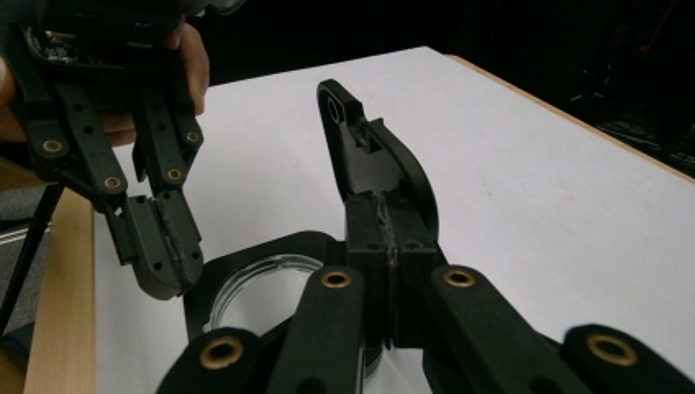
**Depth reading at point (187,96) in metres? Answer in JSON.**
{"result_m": 0.170}

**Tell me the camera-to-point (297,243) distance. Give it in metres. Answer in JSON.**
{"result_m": 0.174}

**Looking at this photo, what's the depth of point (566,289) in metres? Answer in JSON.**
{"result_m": 0.251}

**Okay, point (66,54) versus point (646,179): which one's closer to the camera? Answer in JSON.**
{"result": "point (66,54)"}

